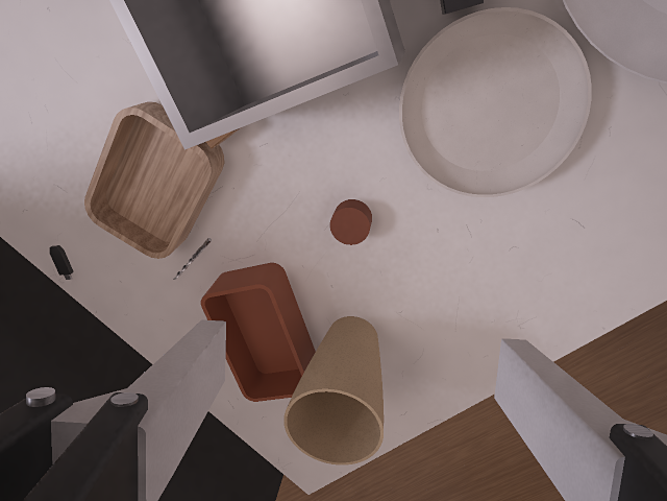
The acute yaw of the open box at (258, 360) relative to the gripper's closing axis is 70°.
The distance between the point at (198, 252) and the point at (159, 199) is 64 millimetres.
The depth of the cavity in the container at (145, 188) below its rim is 26 millimetres.
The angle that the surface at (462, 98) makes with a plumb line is 90°.
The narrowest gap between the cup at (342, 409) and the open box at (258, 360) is 13 millimetres.
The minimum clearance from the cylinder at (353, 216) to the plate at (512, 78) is 62 millimetres.
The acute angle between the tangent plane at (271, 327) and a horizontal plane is 0°.
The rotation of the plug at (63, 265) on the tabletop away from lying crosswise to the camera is 80°.
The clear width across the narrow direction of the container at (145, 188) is 83 millimetres.
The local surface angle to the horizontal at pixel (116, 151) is 89°.
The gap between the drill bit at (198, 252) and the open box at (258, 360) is 30 millimetres.
